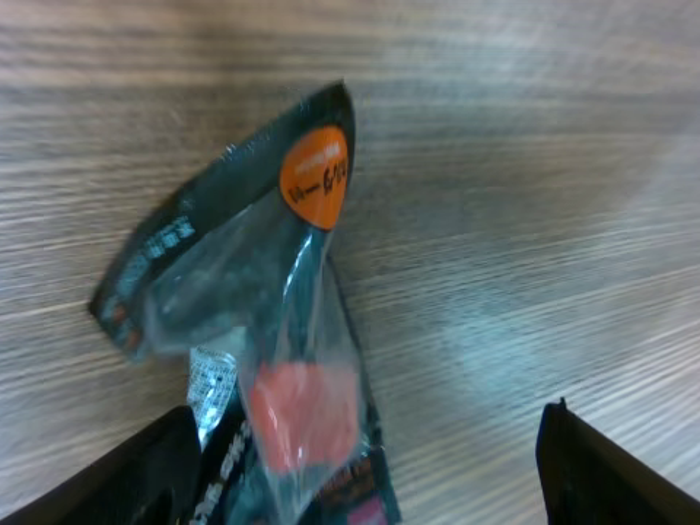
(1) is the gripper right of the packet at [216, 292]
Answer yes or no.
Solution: Yes.
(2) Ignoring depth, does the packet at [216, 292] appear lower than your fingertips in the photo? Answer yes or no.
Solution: No.
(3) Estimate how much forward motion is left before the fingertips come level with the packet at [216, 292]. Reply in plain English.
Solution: The forward distance from the fingertips along the gripper's axis to the packet at [216, 292] is 27 millimeters.
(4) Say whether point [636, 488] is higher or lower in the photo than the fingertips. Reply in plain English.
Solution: Point [636, 488] is lower in the photo.
